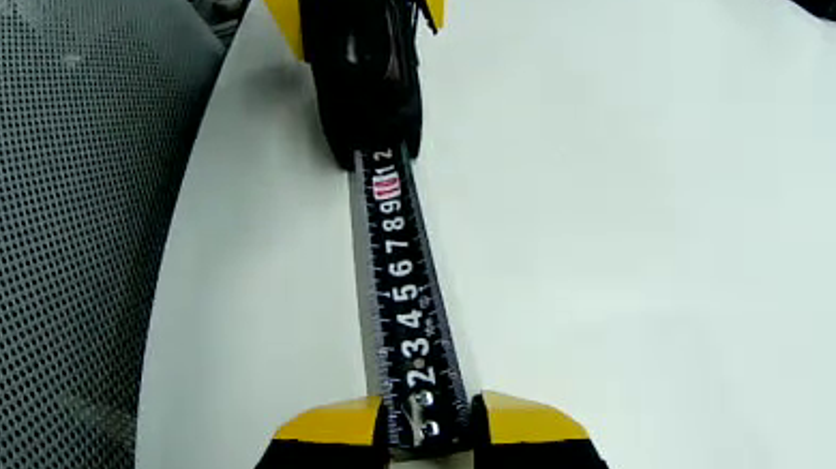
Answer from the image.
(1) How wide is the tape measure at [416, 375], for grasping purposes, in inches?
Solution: 1.0 in
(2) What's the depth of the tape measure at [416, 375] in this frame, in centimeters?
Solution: The depth is 12.1 cm.
